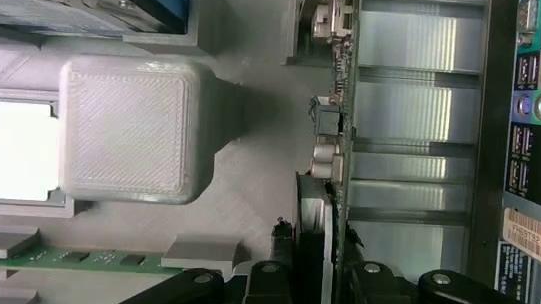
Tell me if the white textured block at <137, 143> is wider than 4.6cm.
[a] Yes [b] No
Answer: [b] No
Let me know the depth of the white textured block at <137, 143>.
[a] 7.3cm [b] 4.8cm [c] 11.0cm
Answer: [a] 7.3cm
